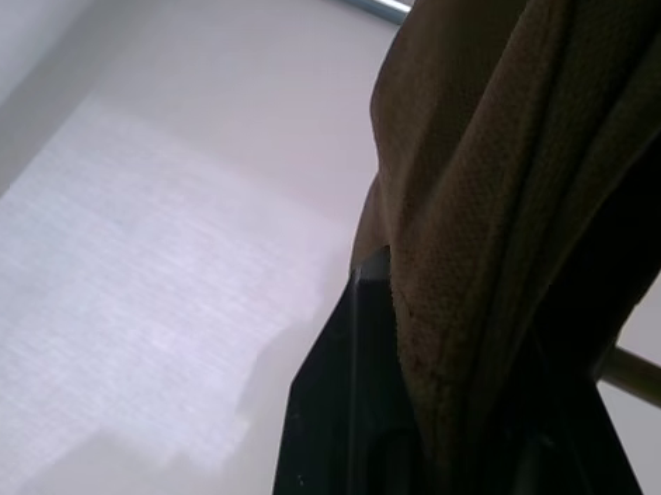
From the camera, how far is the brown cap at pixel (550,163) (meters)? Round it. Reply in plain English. It's roughly 0.06 m from the lens.
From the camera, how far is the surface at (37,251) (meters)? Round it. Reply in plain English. It's roughly 0.66 m from the lens.
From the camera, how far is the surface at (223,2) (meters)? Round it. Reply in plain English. It's roughly 0.78 m from the lens.
